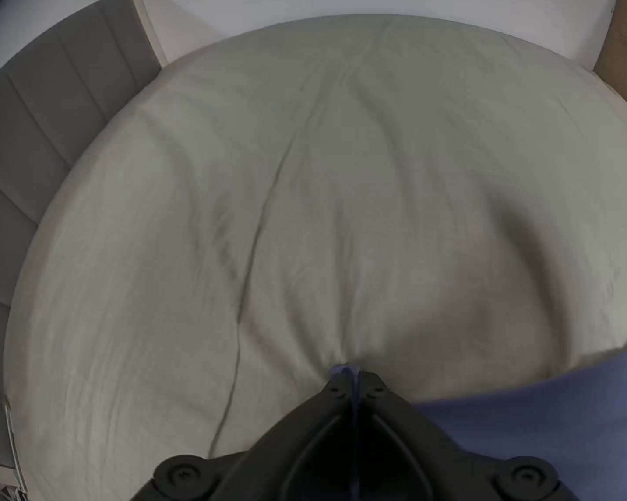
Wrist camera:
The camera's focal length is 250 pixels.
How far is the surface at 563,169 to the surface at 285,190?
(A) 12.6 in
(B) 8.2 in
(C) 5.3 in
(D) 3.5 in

B

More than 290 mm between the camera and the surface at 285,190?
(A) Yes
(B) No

B

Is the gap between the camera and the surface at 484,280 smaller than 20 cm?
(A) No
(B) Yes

B

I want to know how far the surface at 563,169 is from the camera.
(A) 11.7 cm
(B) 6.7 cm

A

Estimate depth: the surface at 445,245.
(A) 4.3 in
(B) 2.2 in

A

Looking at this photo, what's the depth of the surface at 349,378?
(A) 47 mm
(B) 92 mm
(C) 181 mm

B

